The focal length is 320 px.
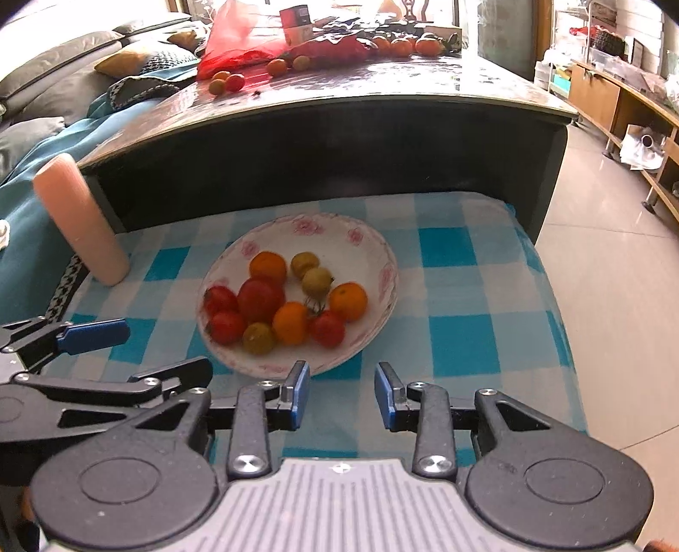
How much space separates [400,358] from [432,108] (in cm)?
23.7

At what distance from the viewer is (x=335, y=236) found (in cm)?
32.0

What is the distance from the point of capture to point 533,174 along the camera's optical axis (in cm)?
31.8

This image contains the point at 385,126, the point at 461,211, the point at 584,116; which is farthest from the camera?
the point at 584,116

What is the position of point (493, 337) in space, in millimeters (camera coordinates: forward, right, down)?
(239, 127, 50)

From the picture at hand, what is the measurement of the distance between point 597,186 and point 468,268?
1.084 m

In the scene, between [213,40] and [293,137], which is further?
[213,40]

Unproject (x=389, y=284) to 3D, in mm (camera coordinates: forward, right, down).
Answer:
(255, 41, 7)

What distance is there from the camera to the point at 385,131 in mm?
304

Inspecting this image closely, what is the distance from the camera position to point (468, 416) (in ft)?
0.279

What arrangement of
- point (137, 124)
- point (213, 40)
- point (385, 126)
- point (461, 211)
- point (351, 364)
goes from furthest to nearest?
point (213, 40)
point (137, 124)
point (461, 211)
point (385, 126)
point (351, 364)

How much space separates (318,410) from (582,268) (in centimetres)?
75.6

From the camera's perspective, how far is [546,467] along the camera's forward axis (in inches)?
1.81

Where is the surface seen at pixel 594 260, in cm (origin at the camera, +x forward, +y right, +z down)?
(64.2, 66.9, -5.4)

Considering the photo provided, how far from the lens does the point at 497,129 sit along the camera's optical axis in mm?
283

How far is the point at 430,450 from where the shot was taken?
2.38 inches

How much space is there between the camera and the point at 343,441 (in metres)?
0.206

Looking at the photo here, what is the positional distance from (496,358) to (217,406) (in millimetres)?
217

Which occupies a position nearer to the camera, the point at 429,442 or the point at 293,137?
the point at 429,442

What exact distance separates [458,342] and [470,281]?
0.066m

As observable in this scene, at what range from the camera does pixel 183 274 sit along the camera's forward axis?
346 mm

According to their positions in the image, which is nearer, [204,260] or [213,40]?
[204,260]

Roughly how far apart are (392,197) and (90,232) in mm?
365
